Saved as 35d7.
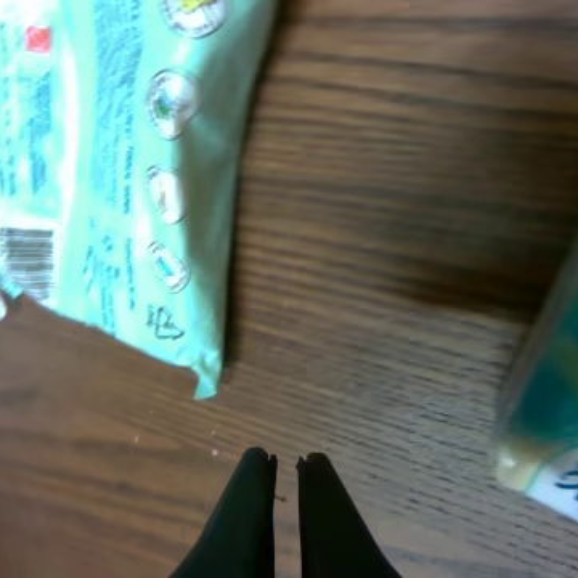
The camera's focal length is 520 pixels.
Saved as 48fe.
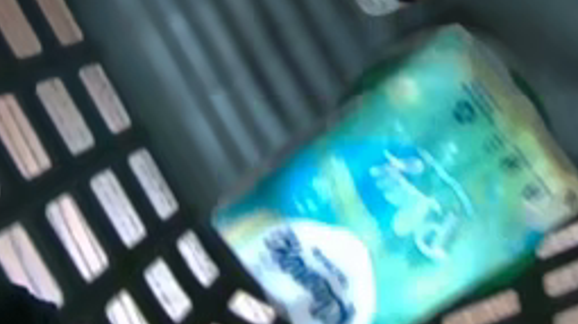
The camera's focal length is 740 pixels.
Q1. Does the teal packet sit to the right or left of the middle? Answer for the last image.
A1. Right.

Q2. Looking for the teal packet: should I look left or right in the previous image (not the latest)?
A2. Left.

